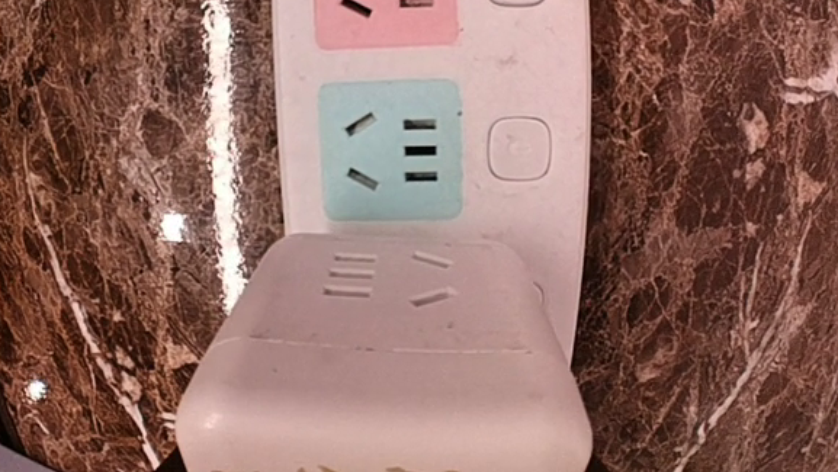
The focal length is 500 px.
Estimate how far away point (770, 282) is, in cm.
14.3
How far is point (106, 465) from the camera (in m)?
0.195
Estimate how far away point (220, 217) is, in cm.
16.0
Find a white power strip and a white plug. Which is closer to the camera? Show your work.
White power strip: at (433, 32), depth ~ 11.2 cm
White plug: at (385, 382), depth ~ 6.3 cm
Depths: 6.3 < 11.2
Closer to the camera: white plug
